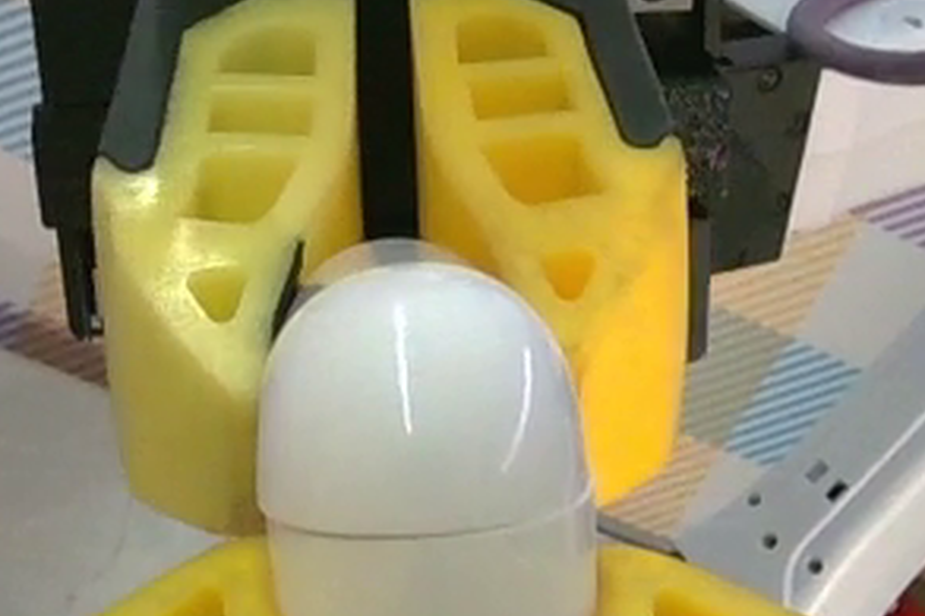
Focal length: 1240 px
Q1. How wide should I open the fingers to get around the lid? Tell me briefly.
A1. I'd put it at 2.0 centimeters.

